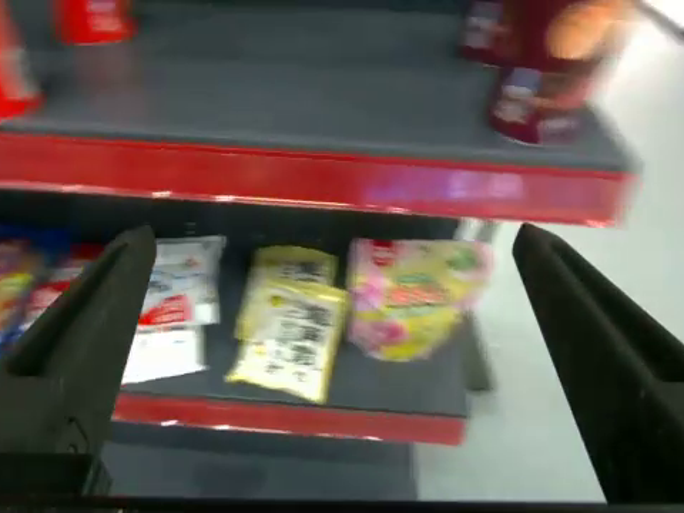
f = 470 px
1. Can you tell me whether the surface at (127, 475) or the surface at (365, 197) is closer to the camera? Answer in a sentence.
In the comparison between the surface at (127, 475) and the surface at (365, 197), the closer to the camera is the surface at (365, 197).
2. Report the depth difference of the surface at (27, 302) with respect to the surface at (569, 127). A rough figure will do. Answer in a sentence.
Along the optical axis, the surface at (27, 302) lies beyond the surface at (569, 127) by 0.34 m.
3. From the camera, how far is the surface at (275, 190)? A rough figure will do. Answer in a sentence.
The camera sees the surface at (275, 190) at a depth of 0.34 m.
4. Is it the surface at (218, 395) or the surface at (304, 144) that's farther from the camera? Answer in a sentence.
When the surface at (218, 395) and the surface at (304, 144) are compared by camera distance, the farther is the surface at (218, 395).
